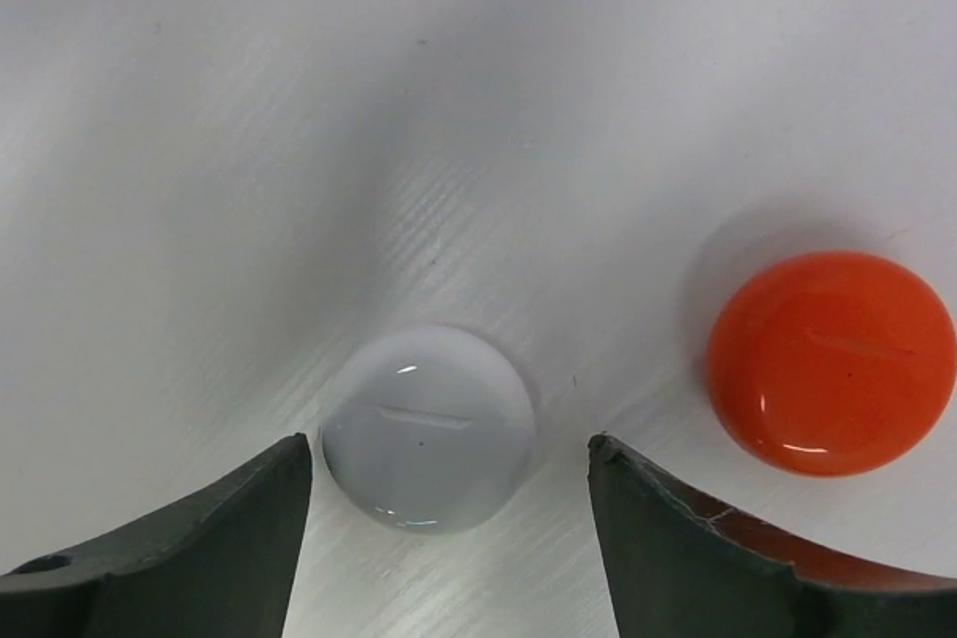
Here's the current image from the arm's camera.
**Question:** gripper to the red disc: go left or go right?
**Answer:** right

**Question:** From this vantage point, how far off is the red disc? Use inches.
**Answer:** 5.0

